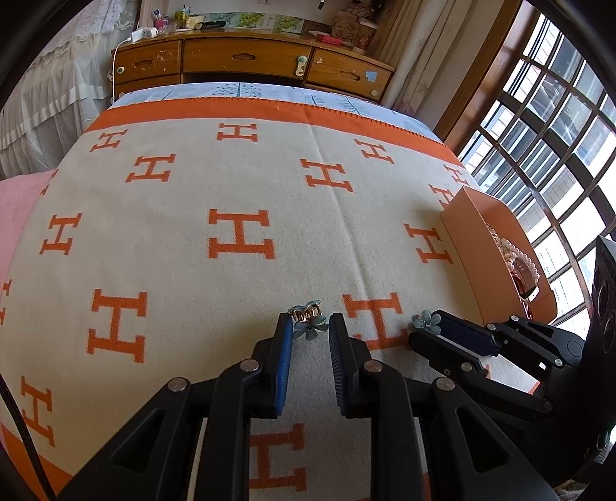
closest between point (132, 278) and the H-patterned blanket near (239, 192) ... point (132, 278)
depth at the teal flower hair clip near (308, 326) ... 12 centimeters
3D distance between the H-patterned blanket near (239, 192) and the teal flower hair clip near (308, 326) ... 12 centimeters
point (448, 411)/point (270, 198) farther from lens ... point (270, 198)
